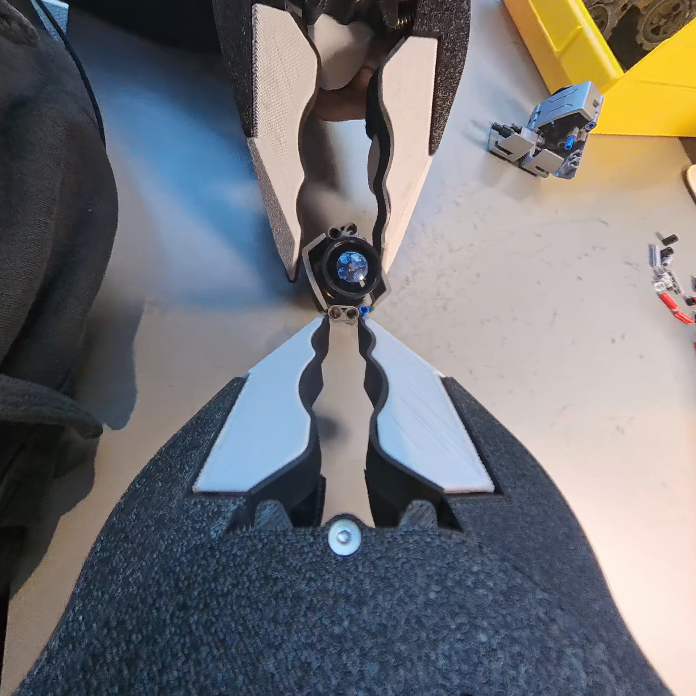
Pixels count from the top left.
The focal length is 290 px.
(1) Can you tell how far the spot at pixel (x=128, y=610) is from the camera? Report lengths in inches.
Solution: Roughly 1.7 inches from the viewpoint.
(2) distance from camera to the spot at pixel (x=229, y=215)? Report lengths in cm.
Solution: It's roughly 17.5 centimetres from the lens.
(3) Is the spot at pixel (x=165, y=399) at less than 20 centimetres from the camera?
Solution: Yes
